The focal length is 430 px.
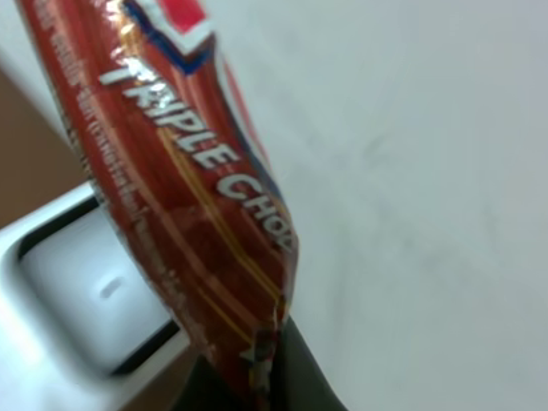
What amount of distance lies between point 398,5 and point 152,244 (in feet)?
0.996

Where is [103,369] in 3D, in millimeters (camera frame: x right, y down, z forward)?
(-67, 64, 165)

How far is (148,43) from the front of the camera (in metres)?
0.064

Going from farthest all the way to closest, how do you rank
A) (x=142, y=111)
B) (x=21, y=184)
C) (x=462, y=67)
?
(x=462, y=67) → (x=21, y=184) → (x=142, y=111)

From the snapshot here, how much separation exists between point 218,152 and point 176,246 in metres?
0.017

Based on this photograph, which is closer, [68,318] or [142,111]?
[142,111]

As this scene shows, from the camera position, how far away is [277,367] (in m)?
0.071

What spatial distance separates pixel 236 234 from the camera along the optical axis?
2.76 inches

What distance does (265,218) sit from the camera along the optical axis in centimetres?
7.2

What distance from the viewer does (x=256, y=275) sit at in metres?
0.072

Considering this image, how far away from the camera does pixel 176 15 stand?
0.217ft

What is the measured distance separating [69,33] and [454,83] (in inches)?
11.85

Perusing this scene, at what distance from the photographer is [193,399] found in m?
0.062

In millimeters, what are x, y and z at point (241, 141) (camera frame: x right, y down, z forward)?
(-5, -11, 71)

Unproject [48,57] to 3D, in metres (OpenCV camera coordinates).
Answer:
(-0.035, -0.023, 0.064)

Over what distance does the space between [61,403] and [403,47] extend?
0.294m

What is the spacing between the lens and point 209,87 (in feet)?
0.226

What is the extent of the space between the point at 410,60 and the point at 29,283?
0.899 ft

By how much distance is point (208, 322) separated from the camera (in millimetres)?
71

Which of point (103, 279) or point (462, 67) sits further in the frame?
point (462, 67)

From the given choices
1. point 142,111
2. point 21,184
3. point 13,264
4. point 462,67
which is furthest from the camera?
point 462,67

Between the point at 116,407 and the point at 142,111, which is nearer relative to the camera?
the point at 142,111

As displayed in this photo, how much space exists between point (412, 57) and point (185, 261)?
287 mm
